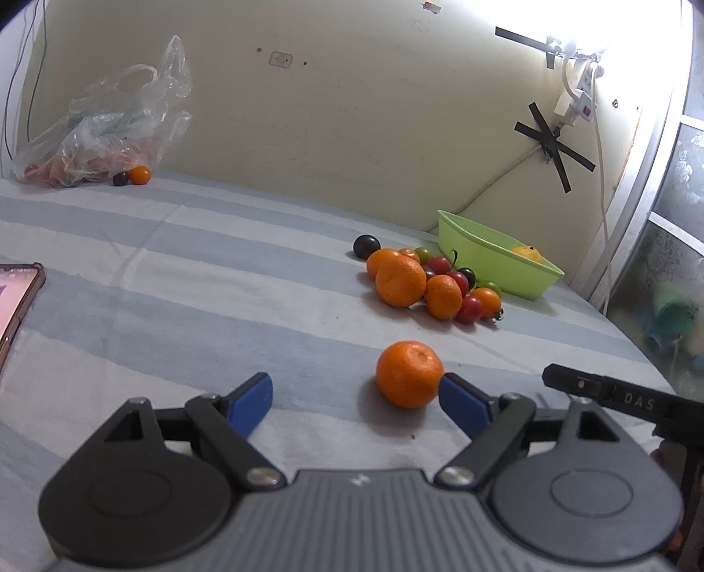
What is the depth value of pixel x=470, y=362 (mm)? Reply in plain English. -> The estimated depth of pixel x=470, y=362 from the camera is 229 millimeters.
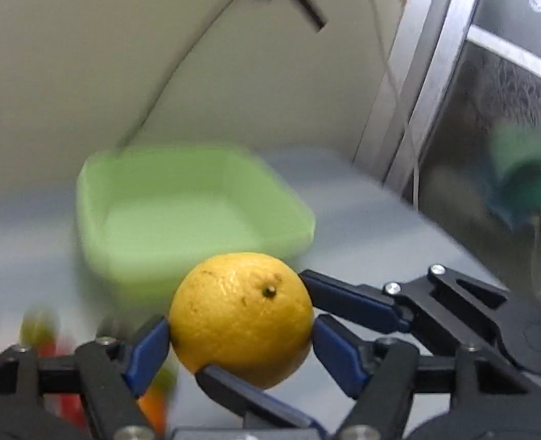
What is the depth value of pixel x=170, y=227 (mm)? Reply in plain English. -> The estimated depth of pixel x=170, y=227 from the camera is 351 millimeters.
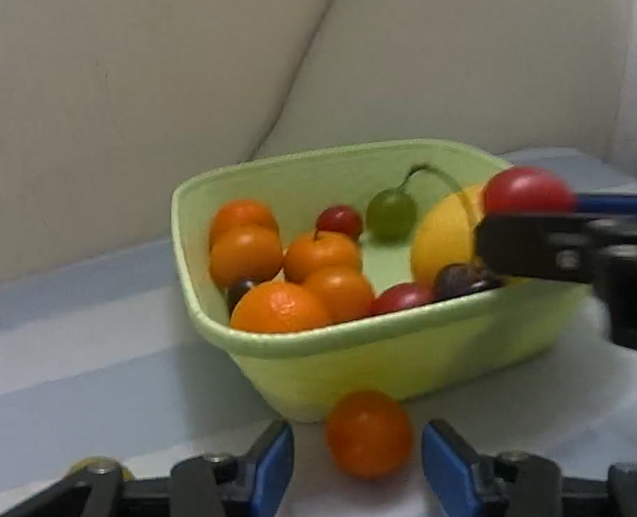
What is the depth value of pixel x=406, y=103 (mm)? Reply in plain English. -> The estimated depth of pixel x=406, y=103 from the camera is 372 millimeters.
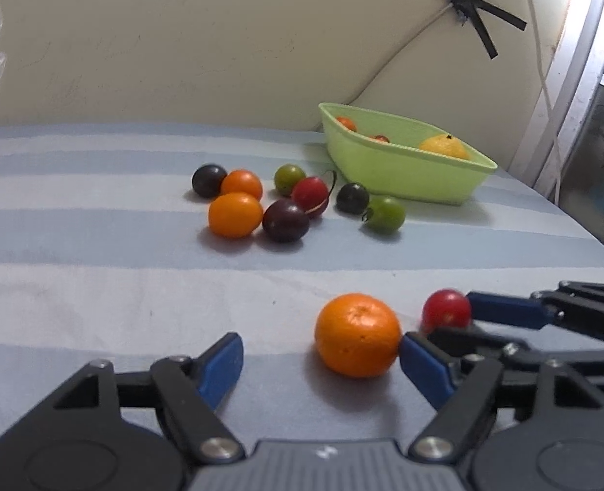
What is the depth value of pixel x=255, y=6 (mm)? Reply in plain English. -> The estimated depth of pixel x=255, y=6 from the camera is 368 millimeters.
